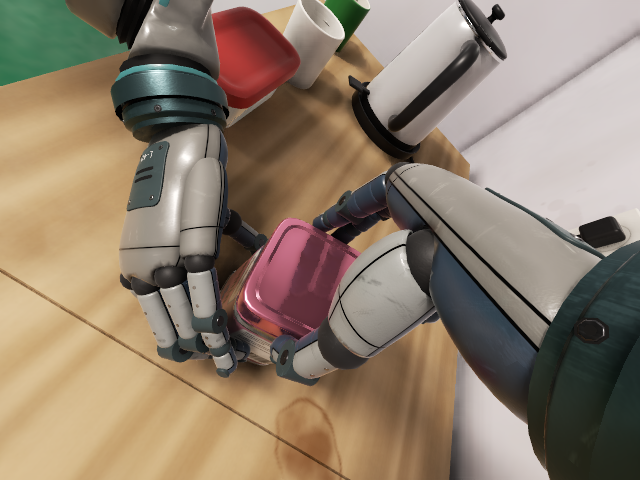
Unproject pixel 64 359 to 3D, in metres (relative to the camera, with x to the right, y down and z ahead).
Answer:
(-0.172, 0.081, 0.182)

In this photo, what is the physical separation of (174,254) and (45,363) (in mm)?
128

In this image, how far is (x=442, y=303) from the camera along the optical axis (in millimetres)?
68

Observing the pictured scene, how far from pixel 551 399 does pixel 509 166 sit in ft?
2.61

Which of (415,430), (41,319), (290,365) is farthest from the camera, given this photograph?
(415,430)

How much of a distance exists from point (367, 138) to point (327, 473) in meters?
0.50

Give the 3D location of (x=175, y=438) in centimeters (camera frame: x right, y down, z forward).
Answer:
(-10.6, 14.5, 19.7)

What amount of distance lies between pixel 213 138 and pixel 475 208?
0.490ft

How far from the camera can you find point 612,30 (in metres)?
0.64

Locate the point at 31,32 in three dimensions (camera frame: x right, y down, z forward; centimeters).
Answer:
(-114.6, -82.4, 107.0)

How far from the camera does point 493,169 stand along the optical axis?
0.72 meters

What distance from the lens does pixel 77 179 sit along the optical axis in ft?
0.74

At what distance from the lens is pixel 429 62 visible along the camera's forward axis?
1.400 feet

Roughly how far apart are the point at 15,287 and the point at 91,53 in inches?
60.05

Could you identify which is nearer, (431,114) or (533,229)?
(533,229)

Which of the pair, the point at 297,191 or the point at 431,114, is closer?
the point at 297,191

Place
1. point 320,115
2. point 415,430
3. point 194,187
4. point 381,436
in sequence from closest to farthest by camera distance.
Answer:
point 194,187 → point 381,436 → point 415,430 → point 320,115

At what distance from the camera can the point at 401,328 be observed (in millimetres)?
86

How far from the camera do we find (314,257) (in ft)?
0.59

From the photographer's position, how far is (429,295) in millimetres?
81

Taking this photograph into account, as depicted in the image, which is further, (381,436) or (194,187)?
(381,436)

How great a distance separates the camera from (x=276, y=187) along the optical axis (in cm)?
34.4

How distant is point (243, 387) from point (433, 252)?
225 mm
